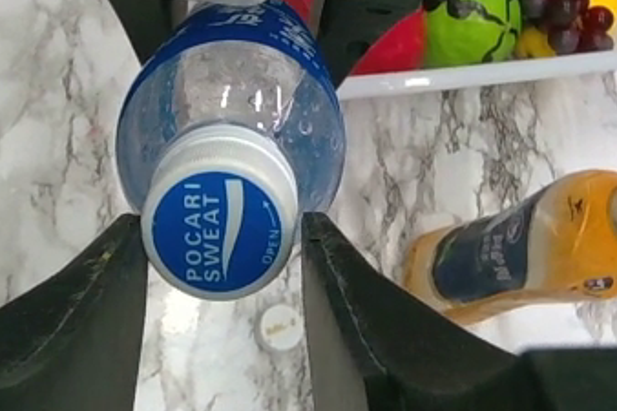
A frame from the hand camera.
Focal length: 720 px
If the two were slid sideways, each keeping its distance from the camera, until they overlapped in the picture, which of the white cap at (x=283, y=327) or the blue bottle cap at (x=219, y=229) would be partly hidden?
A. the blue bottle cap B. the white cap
B. the white cap
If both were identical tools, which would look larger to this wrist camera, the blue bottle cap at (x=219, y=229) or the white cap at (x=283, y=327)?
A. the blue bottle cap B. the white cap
A. the blue bottle cap
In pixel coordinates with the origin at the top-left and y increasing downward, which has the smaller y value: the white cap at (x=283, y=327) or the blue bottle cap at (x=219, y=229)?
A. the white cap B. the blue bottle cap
B. the blue bottle cap
